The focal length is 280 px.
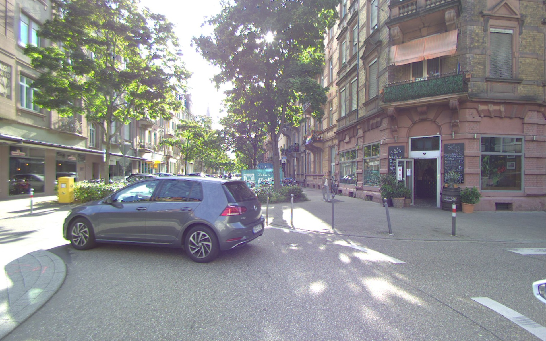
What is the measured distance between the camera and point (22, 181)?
17.3m

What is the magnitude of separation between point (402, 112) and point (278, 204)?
7.19 metres

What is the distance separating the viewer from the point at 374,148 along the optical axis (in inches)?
668

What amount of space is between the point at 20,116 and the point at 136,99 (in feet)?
24.6

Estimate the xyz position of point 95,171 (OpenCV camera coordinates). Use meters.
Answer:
(-16.01, -0.11, 24.97)

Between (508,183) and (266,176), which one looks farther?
(266,176)

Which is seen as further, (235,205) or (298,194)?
(298,194)

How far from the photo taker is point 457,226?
8.00 meters

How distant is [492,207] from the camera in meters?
11.7

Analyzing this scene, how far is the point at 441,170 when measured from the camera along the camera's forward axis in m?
12.1

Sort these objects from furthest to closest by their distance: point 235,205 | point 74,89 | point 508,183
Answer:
point 74,89
point 508,183
point 235,205

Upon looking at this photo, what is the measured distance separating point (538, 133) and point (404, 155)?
18.4 ft

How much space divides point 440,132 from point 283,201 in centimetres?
803

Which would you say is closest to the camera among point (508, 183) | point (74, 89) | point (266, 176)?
point (508, 183)

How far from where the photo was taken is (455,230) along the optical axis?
24.7 ft

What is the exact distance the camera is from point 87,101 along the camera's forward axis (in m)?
15.3

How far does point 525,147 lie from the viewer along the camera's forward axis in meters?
12.0

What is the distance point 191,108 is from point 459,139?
220ft

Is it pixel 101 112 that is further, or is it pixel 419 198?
pixel 101 112

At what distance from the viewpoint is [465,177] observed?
11.7 meters

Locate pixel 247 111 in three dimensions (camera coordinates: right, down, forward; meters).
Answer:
(-1.60, -3.44, 16.34)

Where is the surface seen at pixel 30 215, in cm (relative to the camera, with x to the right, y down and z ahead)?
(-836, 140, 957)

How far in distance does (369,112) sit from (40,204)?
16.4 meters
